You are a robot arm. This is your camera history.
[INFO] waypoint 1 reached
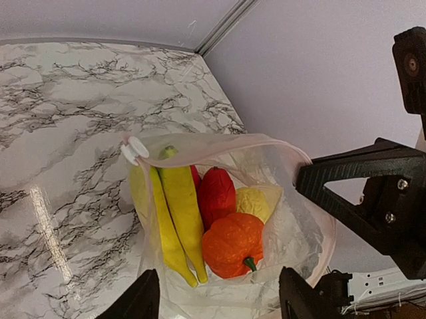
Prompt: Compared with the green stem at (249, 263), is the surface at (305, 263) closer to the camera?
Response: Yep.

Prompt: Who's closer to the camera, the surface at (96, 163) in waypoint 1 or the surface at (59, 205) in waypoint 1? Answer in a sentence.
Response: Of the surface at (96, 163) in waypoint 1 and the surface at (59, 205) in waypoint 1, the camera is closer to the surface at (59, 205) in waypoint 1.

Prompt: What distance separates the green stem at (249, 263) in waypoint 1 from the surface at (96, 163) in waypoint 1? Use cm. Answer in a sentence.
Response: From the green stem at (249, 263) in waypoint 1 to the surface at (96, 163) in waypoint 1 it is 26.7 centimetres.

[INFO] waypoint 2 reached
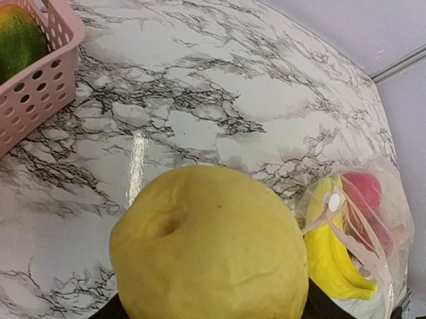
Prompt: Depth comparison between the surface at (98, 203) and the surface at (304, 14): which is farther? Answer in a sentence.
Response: Measured from the camera, the farther of the surface at (98, 203) and the surface at (304, 14) is the surface at (304, 14).

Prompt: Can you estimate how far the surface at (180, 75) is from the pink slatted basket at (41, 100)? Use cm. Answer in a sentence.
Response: As the crow flies, the pink slatted basket at (41, 100) to the surface at (180, 75) is 15.6 centimetres.

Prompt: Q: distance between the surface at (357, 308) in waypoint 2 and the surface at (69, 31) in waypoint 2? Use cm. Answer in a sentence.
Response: Measured in 3D, the distance from the surface at (357, 308) in waypoint 2 to the surface at (69, 31) in waypoint 2 is 53.0 centimetres.

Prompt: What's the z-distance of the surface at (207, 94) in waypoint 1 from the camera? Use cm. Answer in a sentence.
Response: The z-distance from the camera to the surface at (207, 94) in waypoint 1 is 59.8 centimetres.

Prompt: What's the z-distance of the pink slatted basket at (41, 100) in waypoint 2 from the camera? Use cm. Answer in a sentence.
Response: Relative to the camera, the pink slatted basket at (41, 100) in waypoint 2 sits at a depth of 13.0 centimetres.

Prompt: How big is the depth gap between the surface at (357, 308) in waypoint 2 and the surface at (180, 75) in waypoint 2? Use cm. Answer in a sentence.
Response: Behind the surface at (180, 75) in waypoint 2, at a greater camera distance, sits the surface at (357, 308) in waypoint 2, by 5.0 centimetres.

